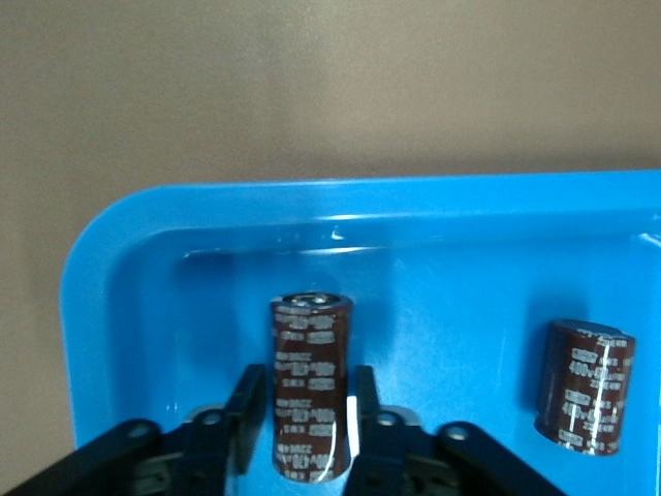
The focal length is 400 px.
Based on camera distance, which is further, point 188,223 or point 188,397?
point 188,397

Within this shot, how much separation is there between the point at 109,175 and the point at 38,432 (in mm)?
101

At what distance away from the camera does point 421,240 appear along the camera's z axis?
160mm

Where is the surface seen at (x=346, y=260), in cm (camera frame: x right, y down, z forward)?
(0.5, 0.3, 15.8)

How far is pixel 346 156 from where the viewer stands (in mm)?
155

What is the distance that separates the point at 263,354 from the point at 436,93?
0.124 metres

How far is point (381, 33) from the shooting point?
15.3cm

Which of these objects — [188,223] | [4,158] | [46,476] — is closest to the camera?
[46,476]

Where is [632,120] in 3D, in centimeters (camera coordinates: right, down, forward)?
(12.9, -5.7, 17.1)

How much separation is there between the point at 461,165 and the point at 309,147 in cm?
6.2

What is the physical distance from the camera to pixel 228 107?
14.8cm

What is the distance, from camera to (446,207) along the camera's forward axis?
0.425 feet

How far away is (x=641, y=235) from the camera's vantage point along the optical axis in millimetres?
175

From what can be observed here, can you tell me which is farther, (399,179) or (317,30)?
(317,30)

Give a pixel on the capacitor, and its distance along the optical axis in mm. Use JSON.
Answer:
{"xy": [310, 384], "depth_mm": 127}

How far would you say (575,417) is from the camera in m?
0.154

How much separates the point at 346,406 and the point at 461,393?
0.206 feet

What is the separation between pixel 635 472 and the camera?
7.35 inches
